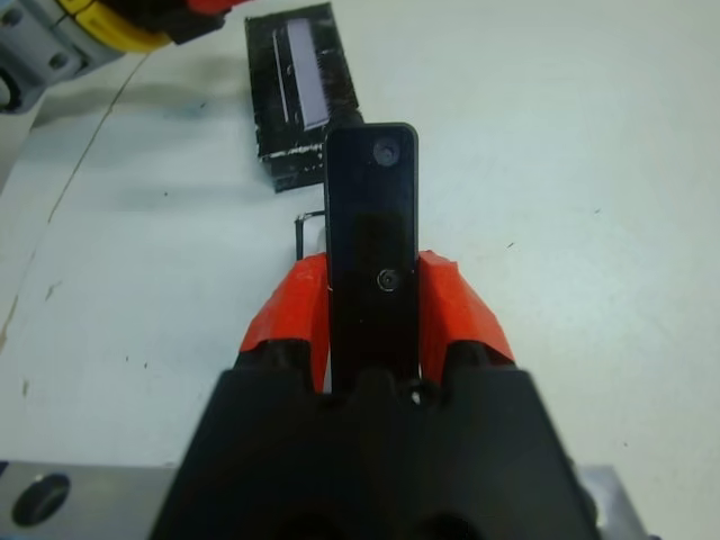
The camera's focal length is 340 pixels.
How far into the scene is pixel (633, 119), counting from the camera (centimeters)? 18.6 cm
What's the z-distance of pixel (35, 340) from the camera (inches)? 6.3 in
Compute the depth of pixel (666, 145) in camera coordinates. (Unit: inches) 7.1 in
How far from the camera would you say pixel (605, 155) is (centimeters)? 17.6 cm
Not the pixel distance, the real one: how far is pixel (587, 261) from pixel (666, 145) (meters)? 0.095 m
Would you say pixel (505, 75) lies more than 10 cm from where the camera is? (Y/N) Y
